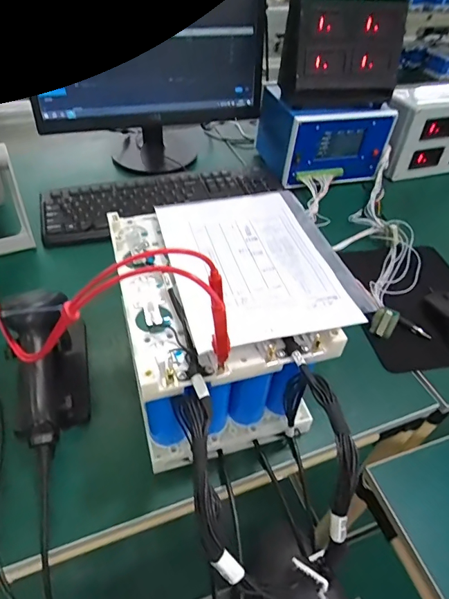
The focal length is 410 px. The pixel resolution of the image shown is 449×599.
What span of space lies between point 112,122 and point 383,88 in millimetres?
491

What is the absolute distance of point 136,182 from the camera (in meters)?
0.75

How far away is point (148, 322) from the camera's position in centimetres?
36.4

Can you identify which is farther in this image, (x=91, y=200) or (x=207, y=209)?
(x=91, y=200)

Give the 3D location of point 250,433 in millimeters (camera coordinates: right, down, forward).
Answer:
(27, 140, 434)

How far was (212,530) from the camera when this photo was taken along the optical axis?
0.26m

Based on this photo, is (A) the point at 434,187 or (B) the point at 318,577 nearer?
(B) the point at 318,577

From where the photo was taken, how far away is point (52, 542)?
375 mm

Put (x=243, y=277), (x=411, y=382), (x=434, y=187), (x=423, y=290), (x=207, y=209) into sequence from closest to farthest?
(x=243, y=277)
(x=207, y=209)
(x=411, y=382)
(x=423, y=290)
(x=434, y=187)

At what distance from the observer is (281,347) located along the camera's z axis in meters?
0.35

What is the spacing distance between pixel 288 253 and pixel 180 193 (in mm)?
375

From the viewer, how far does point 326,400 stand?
31.5cm

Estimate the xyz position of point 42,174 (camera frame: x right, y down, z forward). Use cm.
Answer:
(-35.1, -24.1, 78.9)

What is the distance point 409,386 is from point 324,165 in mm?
427

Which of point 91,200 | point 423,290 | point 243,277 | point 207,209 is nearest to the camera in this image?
point 243,277

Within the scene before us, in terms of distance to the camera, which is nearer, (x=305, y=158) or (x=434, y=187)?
(x=305, y=158)

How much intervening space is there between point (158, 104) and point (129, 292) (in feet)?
1.79

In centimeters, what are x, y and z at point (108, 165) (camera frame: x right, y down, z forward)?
(-23.5, -27.2, 83.4)

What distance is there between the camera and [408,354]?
567 millimetres

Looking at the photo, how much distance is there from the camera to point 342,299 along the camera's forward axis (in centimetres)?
37.5

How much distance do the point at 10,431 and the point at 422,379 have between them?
18.90 inches

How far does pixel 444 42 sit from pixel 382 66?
209.2cm

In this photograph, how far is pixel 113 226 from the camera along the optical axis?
44.2cm
